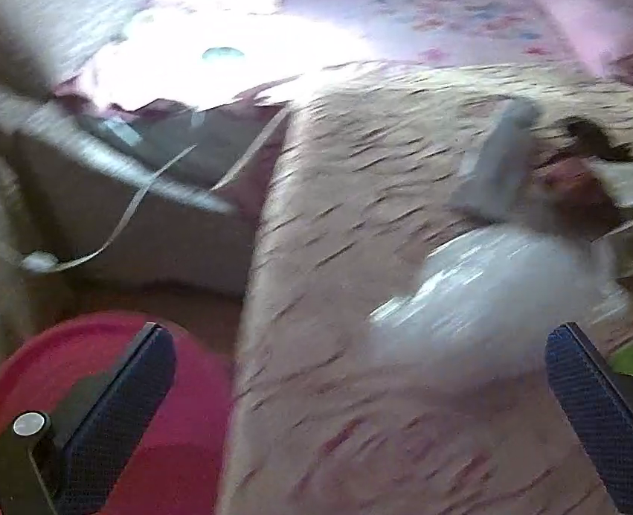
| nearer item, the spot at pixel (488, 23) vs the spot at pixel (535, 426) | the spot at pixel (535, 426) |
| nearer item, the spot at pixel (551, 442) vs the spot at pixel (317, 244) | the spot at pixel (551, 442) |
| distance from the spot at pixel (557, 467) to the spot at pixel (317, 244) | 17.9 centimetres |
